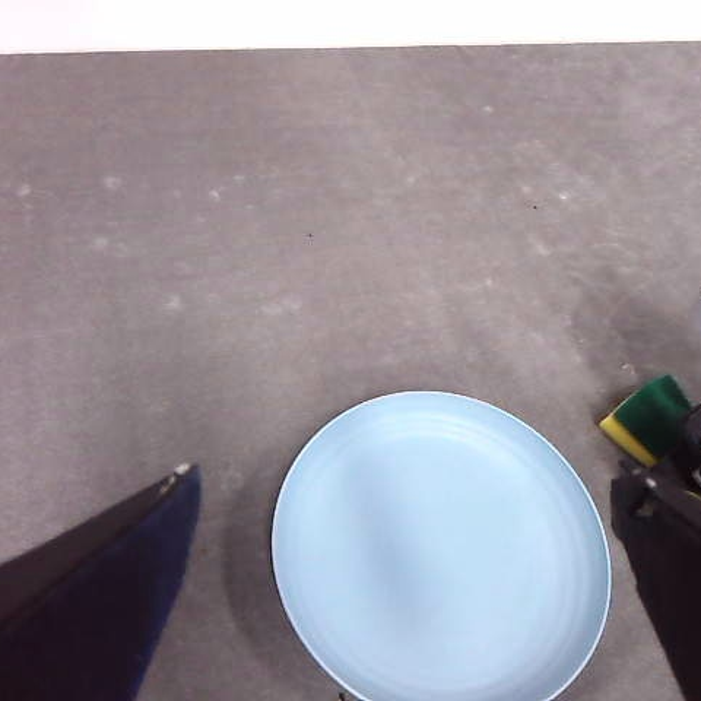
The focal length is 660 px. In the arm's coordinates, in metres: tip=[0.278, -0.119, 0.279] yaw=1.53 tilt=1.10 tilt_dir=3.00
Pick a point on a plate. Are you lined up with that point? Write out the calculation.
Plate: pixel (443, 558)
Going straight down, the gripper lands: below the image
Offset right in the image: about 0.071 m
Offset up in the image: about 0.108 m
Image right, in the arm's axes = (cos(yaw), sin(yaw)) = (cos(1.53), sin(1.53)) = (0.041, 0.999)
Image up, in the arm's axes = (-sin(yaw), cos(yaw)) = (-0.999, 0.041)
Move = offset right * image right + offset up * image up = 0.071 * (0.041, 0.999) + 0.108 * (-0.999, 0.041) = (-0.105, 0.075) m
Target = tip + move = (0.278, -0.119) + (-0.105, 0.075) = (0.173, -0.044) m
Length of the move = sqrt((-0.105)^2 + 0.075^2) = 0.129 m
Lined up (within 0.02 m)? 0.129 >= 0.02, so no
